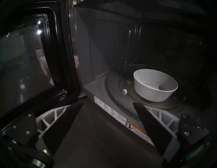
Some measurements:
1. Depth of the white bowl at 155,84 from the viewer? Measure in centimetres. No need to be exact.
26 centimetres.
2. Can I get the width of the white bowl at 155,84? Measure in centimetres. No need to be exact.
10 centimetres.
